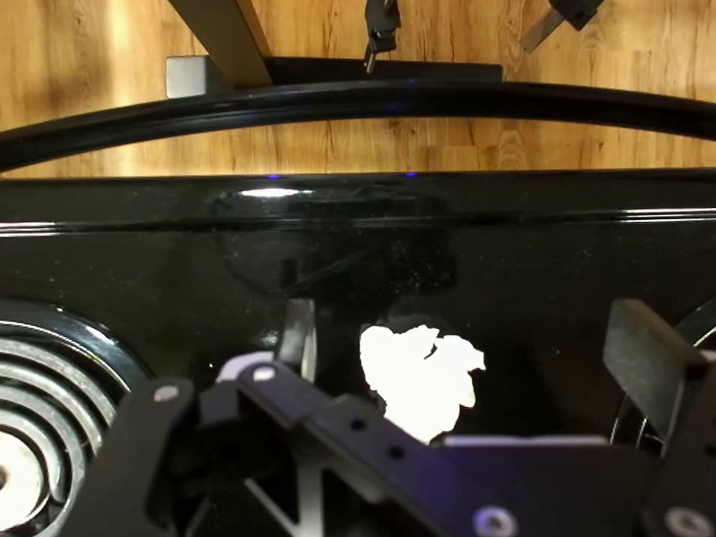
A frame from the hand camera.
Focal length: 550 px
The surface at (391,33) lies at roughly 103.9 cm from the camera.
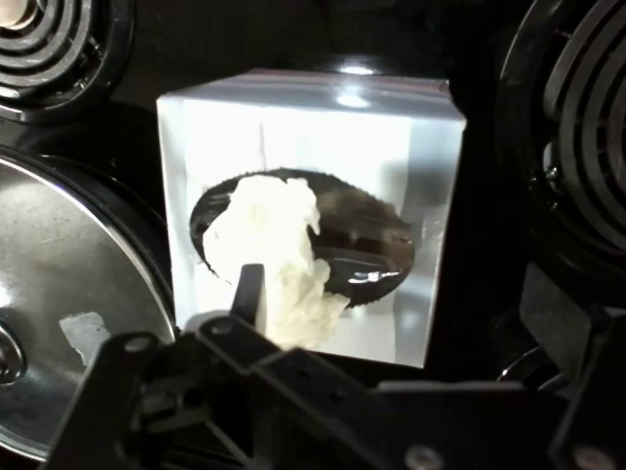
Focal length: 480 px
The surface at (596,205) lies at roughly 29.4 cm from the camera.
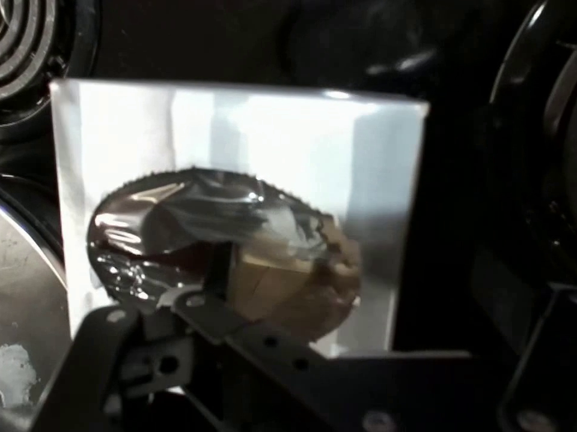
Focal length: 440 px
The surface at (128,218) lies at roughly 15.1 cm from the camera.
